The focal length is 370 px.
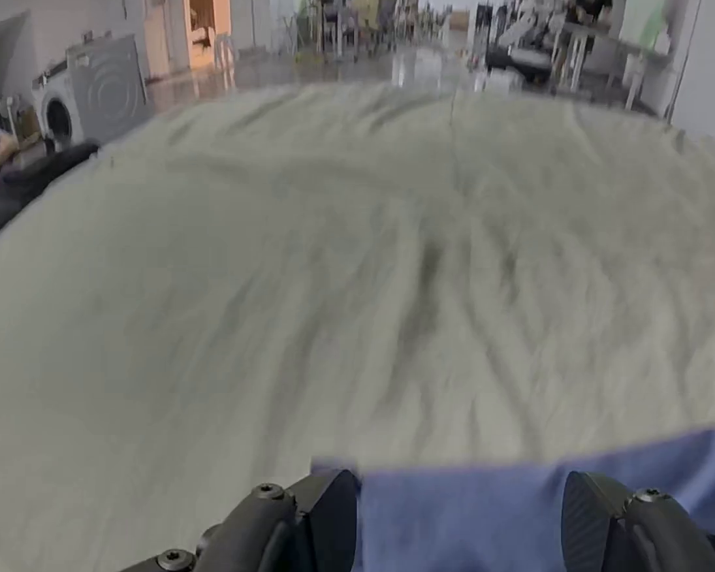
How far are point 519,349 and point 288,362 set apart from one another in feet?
0.52

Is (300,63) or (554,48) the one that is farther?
(300,63)

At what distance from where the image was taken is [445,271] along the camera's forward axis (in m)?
0.30

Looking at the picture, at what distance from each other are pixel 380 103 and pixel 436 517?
76.3 centimetres

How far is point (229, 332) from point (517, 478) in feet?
0.73

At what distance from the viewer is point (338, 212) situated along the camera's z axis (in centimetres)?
38.9

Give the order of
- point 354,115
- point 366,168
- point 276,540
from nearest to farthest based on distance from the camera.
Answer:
point 276,540 < point 366,168 < point 354,115

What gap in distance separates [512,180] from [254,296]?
13.09 inches

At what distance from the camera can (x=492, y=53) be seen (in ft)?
10.62

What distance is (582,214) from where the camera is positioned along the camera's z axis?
1.186 feet

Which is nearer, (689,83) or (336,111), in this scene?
(336,111)

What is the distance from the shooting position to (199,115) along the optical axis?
0.85 metres

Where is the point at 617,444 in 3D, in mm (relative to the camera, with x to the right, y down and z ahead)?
(151, 96, 170)

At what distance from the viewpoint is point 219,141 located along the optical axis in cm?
63.6

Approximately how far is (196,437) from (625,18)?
5.01 meters

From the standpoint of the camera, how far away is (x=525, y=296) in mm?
273

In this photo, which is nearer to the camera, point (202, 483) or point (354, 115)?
point (202, 483)

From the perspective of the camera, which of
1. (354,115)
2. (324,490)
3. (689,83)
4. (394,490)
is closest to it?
(324,490)

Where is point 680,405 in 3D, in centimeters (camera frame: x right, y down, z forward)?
(21.6, 8.2, 17.7)

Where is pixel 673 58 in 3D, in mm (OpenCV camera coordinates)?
(2779, -2323, 2203)

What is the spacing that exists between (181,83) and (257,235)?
626.6 cm

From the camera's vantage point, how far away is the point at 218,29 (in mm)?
5707

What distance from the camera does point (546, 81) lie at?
320.4cm
